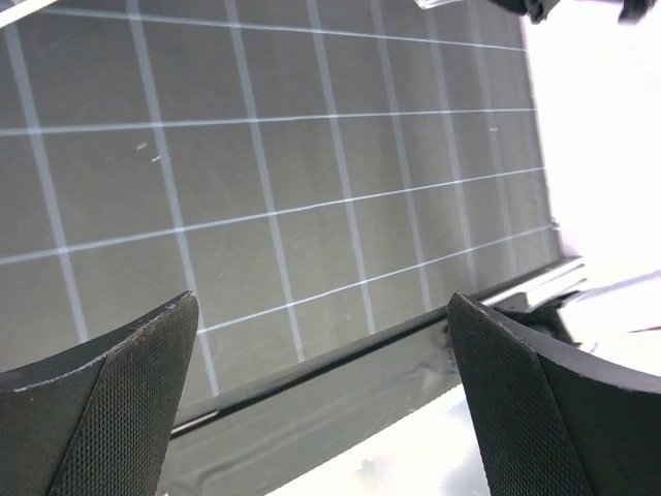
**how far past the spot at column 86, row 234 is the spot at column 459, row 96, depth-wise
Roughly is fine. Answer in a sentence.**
With the spot at column 86, row 234 set to zero depth, the spot at column 459, row 96 sits at 0.27 meters.

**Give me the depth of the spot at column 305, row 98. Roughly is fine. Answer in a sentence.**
The spot at column 305, row 98 appears at a camera distance of 0.50 meters.

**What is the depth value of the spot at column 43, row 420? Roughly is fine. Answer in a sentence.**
The distance from the camera to the spot at column 43, row 420 is 0.07 meters.

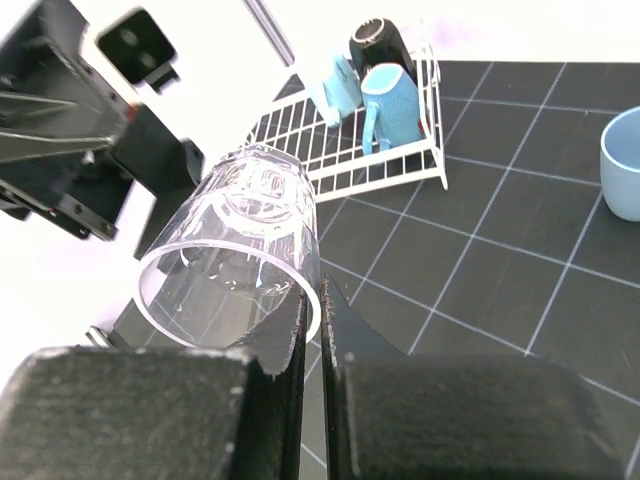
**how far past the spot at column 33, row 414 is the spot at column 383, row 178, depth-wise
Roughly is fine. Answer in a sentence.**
With the spot at column 33, row 414 set to zero depth, the spot at column 383, row 178 sits at 0.54 meters.

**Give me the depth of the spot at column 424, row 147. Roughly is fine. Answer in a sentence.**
The spot at column 424, row 147 appears at a camera distance of 0.46 meters.

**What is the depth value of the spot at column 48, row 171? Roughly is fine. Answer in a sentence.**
The distance from the camera to the spot at column 48, row 171 is 0.20 meters.

